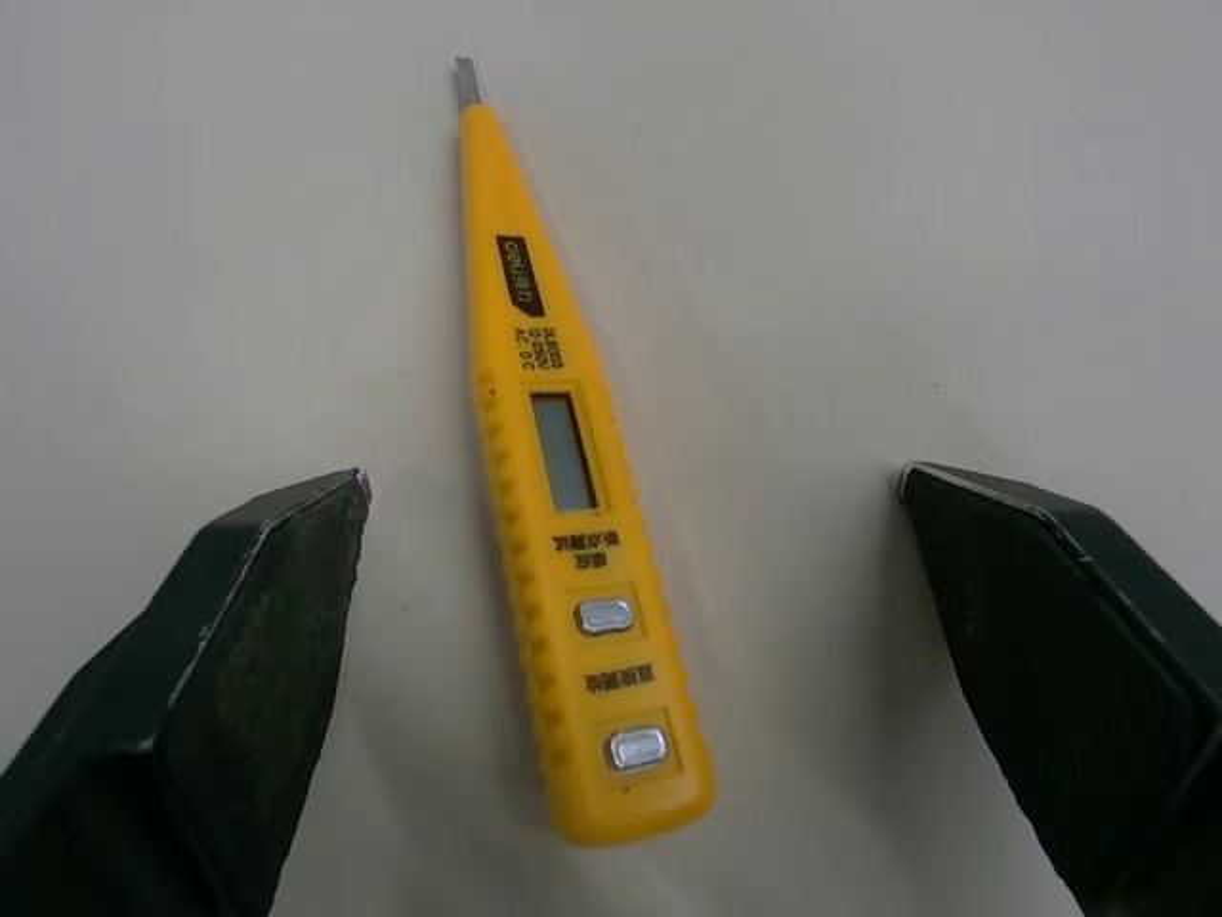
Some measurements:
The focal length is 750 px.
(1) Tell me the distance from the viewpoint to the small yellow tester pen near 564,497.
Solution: roughly 8.8 centimeters
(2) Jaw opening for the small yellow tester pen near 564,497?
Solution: roughly 1.7 centimeters
